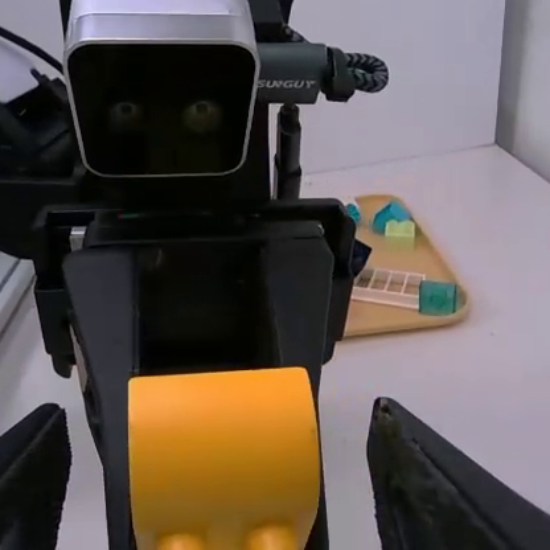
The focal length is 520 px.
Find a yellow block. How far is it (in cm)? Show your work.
Location: (225, 444)
Edge pixels: (130, 458), (319, 458)
Span in the image = 319 - 130 = 189 px
True span ≈ 3.1 cm
Distance from the camera = focal length × true span / span in the image = 520 × 3.1 / 189 = 8.5 cm
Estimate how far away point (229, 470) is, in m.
0.083
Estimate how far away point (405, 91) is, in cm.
75.9
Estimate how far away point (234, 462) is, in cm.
8.4
